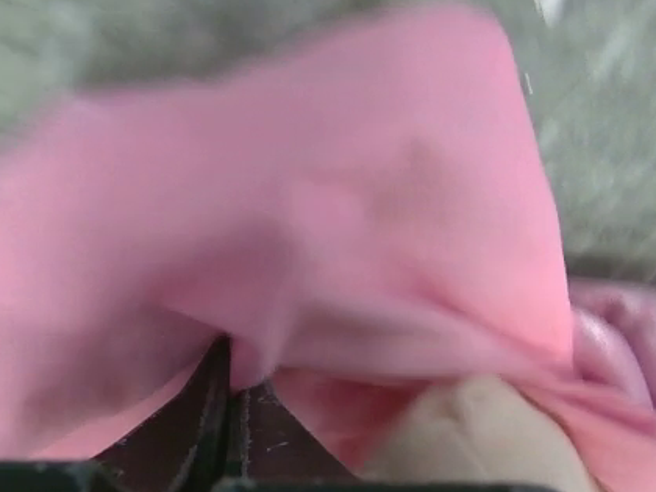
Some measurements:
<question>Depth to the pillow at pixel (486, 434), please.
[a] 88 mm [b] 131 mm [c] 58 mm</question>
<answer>b</answer>
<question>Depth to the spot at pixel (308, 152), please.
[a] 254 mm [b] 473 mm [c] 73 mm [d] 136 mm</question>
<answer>d</answer>
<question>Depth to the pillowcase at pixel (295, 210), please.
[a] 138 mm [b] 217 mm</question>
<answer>a</answer>
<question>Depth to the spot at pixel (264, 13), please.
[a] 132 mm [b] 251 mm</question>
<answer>a</answer>
